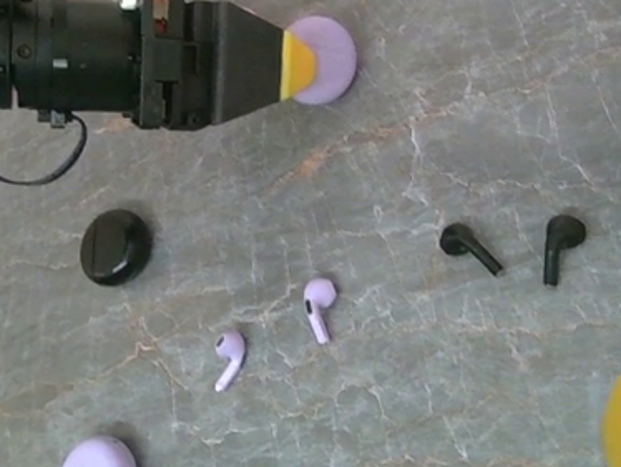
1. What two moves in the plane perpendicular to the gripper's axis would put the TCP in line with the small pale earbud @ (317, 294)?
Right by 0.8 in / down by 5.4 in
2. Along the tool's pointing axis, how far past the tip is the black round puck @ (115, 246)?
10.5 in
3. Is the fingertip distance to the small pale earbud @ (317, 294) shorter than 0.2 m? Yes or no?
No
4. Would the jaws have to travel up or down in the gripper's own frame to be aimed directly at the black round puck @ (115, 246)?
Down
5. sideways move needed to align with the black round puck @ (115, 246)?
Left by 4.0 in
